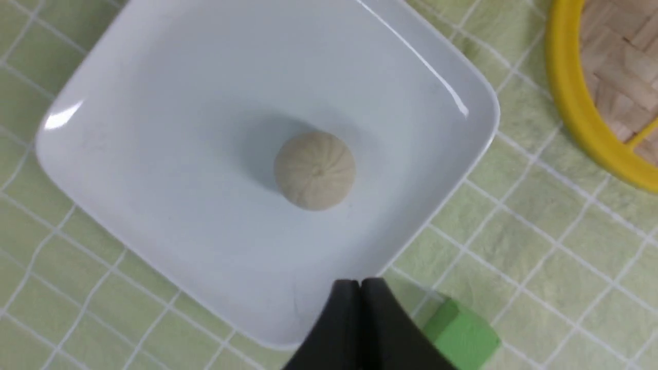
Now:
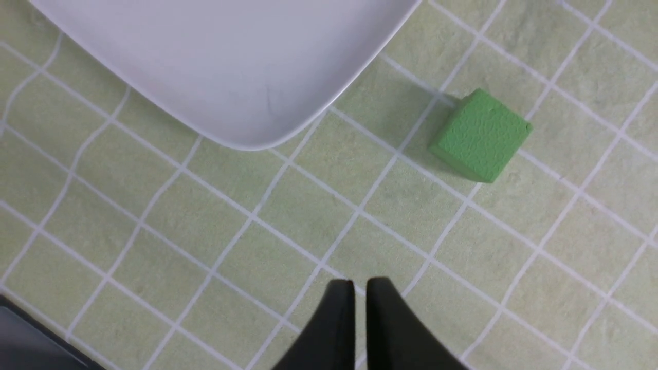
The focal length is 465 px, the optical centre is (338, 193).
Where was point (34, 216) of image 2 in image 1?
out of view
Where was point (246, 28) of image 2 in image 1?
[279, 242]
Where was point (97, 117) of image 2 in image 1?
[158, 304]
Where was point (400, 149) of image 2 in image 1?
hidden
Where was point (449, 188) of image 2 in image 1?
hidden
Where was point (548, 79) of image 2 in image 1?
[519, 283]
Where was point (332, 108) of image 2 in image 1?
hidden
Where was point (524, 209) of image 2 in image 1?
out of view
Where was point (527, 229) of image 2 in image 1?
out of view
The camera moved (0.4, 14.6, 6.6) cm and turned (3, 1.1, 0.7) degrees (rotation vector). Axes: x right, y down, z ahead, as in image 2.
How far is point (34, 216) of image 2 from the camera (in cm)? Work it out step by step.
Match in image 1: out of view, so can't triangulate
Depth ≈ 26.9 cm
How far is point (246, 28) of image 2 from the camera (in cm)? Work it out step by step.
Match in image 1: (279, 242)
Lens distortion: small
Without the rotation = (279, 242) rotated by (-3, -1.1, -0.7) degrees = (270, 268)
Parallax in y = 268 - 28 = 240 px
Pixels from centre = 268 - 193 = 75 px
Depth = (focal length × move down - pixels from centre × move ahead) / parallax = (465 × 14.6 - 75 × 6.6) / 240 = (6789 - 495) / 240 = 6294 / 240 = 26.2 cm
